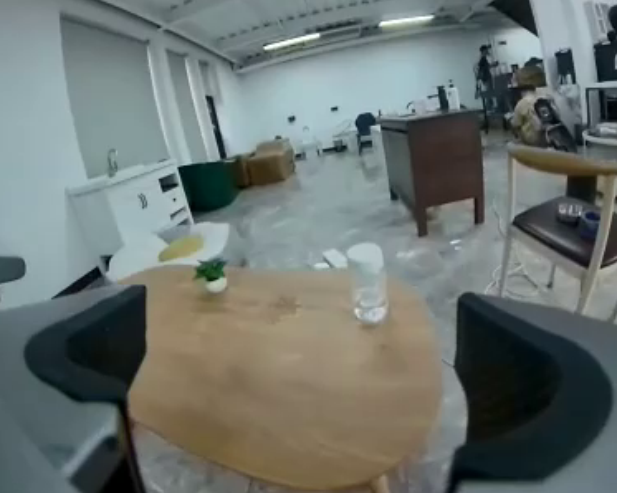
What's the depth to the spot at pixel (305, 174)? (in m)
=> About 4.047 metres
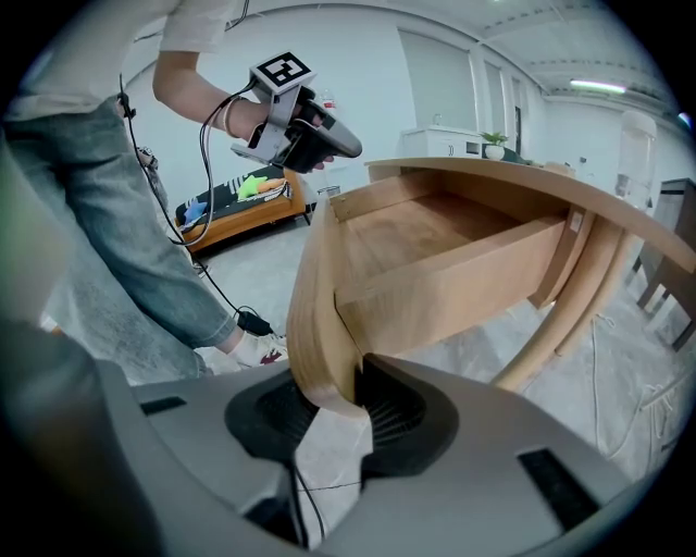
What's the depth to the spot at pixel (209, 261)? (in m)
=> About 1.287 metres
